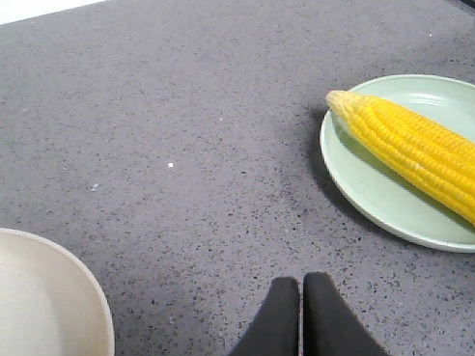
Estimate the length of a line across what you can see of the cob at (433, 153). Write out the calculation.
True size ~ 4.8 cm
Endpoints: (414, 185), (448, 130)
Size in pixels = sqrt((448 - 414)**2 + (185 - 130)**2) = 65 px
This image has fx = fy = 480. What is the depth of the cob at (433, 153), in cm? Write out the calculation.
Depth = focal length * true size / size in pixels = 480 * 4.8 / 65 = 35.4 cm
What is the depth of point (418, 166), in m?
0.354
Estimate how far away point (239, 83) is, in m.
0.466
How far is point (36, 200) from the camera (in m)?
0.352
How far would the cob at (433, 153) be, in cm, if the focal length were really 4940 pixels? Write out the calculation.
Depth = focal length * true size / size in pixels = 4940 * 4.8 / 65 = 364.8 cm
